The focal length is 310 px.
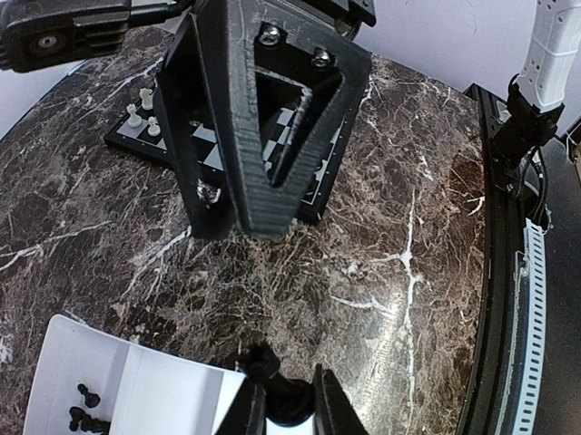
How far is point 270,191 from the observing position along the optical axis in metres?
0.096

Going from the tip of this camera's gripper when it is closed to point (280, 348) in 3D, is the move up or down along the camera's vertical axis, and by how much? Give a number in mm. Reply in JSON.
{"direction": "down", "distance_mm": 63}

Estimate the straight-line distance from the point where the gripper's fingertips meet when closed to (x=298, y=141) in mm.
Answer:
81

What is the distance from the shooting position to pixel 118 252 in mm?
287

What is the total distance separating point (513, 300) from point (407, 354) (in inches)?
6.95

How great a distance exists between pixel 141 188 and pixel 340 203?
0.744 ft

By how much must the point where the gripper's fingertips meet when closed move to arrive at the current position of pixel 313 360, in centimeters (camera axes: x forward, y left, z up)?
(17.0, -2.5, -7.5)

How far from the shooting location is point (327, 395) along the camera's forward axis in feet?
0.237

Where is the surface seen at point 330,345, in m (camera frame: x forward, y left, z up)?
(0.271, -0.044, -0.118)

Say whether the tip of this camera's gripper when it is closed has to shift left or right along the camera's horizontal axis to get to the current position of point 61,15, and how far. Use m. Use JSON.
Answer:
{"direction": "left", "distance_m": 0.079}

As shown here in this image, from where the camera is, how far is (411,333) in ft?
0.932

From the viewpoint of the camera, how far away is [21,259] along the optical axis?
0.859 feet

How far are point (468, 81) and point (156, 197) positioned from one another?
667 millimetres

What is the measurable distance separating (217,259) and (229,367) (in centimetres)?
10.4

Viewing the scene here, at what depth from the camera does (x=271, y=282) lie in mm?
295

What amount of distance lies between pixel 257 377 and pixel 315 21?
117 millimetres

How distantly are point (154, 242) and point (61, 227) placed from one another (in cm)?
11.9

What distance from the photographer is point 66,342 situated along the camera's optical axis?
22.5 cm

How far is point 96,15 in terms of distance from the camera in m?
0.082

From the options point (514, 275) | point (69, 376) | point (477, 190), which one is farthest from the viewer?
point (477, 190)

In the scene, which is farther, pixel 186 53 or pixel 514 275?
pixel 514 275

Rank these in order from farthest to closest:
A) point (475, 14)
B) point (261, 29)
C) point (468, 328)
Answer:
point (475, 14)
point (468, 328)
point (261, 29)

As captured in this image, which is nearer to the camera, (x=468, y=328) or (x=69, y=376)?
(x=69, y=376)

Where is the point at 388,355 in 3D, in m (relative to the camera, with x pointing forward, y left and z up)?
(0.271, -0.102, -0.133)

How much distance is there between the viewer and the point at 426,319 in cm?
29.3

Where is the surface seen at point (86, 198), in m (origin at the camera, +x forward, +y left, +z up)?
(0.310, 0.226, 0.022)
